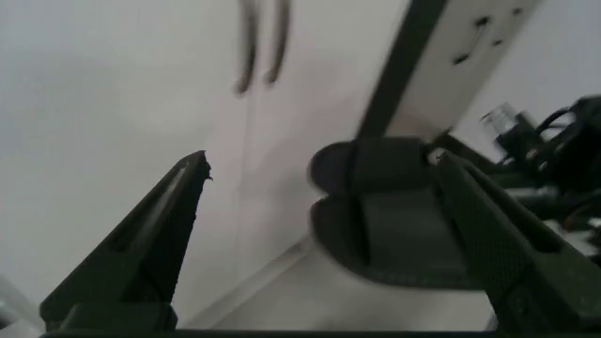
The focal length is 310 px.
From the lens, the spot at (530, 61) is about 880 mm away.
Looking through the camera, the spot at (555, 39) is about 819 mm away.
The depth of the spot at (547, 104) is 885 mm.
